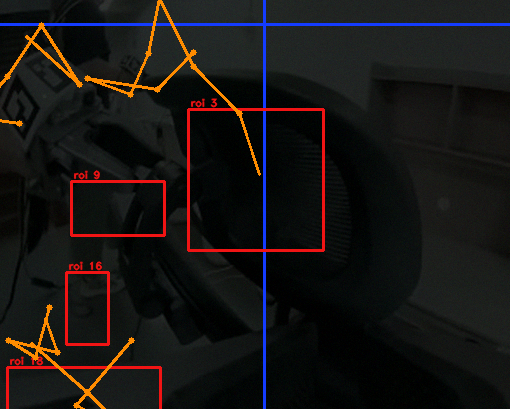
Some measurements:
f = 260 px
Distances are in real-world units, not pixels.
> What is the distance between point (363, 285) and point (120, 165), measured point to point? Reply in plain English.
Close to 28.0 cm.
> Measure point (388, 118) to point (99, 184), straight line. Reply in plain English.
Roughly 97.0 cm.
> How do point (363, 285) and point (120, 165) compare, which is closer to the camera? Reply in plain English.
I'd say point (363, 285).
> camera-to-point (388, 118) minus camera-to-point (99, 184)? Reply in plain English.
Roughly 61.9 cm.
